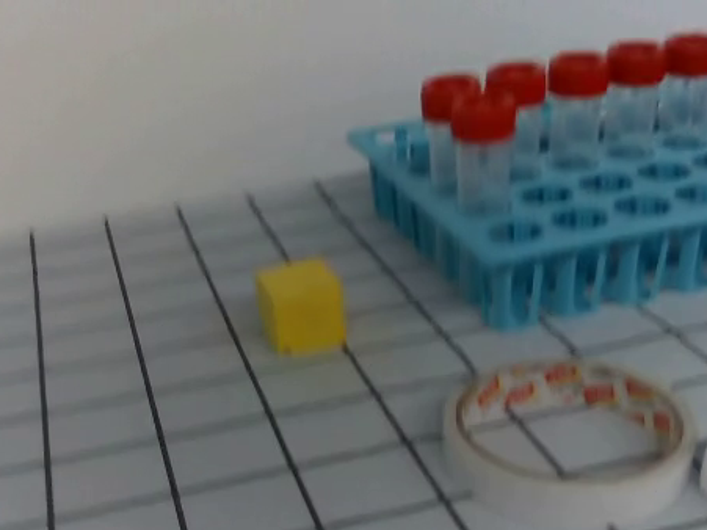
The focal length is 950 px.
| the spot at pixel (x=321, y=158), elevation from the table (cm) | 2.3 |
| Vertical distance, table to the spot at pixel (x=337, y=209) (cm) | 0.0 |
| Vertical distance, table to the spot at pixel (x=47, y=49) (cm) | 11.8 |
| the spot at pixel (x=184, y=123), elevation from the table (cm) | 6.1 |
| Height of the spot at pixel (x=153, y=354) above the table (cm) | 0.0 |
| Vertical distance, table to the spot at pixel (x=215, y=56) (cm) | 10.1 |
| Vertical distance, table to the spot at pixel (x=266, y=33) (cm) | 11.1 |
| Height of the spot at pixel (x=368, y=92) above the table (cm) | 6.4 |
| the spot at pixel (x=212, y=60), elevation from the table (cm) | 9.9 |
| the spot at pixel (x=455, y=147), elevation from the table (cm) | 7.8 |
